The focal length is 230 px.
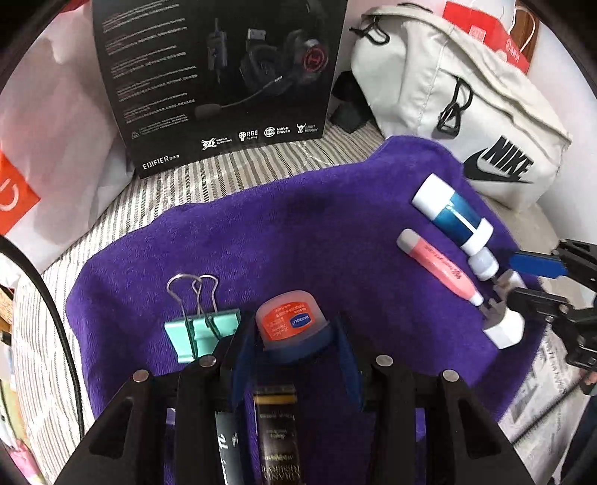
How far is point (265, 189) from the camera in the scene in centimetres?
13.9

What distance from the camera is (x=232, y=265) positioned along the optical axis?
144 millimetres

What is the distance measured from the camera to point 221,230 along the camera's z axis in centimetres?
13.6

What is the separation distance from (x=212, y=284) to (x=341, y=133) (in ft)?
0.778

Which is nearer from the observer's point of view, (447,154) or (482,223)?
(482,223)

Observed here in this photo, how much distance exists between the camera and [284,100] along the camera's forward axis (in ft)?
0.595

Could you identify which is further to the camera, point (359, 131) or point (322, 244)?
point (359, 131)

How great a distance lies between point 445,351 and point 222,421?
14.6 centimetres

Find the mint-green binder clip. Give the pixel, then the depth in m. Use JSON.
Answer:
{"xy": [199, 332], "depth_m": 0.107}

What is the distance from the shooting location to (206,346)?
4.33 inches

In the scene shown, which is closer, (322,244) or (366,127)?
(322,244)

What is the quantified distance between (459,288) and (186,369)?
179 millimetres

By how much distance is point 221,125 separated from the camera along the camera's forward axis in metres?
0.182

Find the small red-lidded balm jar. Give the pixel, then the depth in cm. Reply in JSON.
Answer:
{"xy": [287, 324], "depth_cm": 10.6}

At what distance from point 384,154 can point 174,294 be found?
207 mm

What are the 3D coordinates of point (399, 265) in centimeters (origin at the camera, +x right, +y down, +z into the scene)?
(7.6, 0.4, 15.6)

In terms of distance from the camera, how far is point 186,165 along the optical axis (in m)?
0.202

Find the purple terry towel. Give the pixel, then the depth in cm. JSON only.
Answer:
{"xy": [280, 242], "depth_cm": 15.4}

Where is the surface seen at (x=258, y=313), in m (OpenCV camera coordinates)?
(-0.019, 0.028, 0.115)

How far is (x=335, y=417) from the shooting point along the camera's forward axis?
0.343 ft
